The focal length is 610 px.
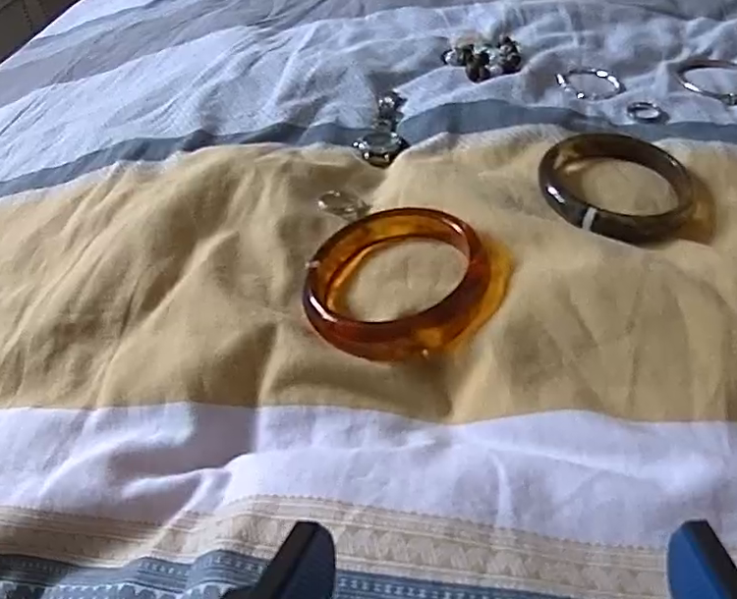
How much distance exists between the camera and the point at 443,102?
13.18 inches

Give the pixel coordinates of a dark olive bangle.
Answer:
(622, 189)

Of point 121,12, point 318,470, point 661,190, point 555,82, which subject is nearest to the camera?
point 318,470

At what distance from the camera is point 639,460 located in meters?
0.163

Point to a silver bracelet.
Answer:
(725, 81)

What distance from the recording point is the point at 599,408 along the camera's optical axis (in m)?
0.184

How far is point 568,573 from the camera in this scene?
0.458ft

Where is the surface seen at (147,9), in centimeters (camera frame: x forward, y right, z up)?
(71.1, -31.3, 38.9)

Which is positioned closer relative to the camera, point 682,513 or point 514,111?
point 682,513

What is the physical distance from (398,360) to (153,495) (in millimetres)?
102

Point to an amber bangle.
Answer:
(406,295)

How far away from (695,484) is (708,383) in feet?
0.140

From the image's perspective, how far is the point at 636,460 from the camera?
0.164 m

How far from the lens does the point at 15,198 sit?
39.1 cm

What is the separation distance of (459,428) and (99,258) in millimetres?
207

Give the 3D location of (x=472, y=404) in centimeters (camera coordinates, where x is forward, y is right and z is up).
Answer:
(20.0, 3.5, -3.5)

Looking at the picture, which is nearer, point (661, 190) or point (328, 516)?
point (328, 516)

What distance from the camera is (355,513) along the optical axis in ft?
0.530

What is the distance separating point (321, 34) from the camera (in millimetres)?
453

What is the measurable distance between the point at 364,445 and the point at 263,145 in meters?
0.200
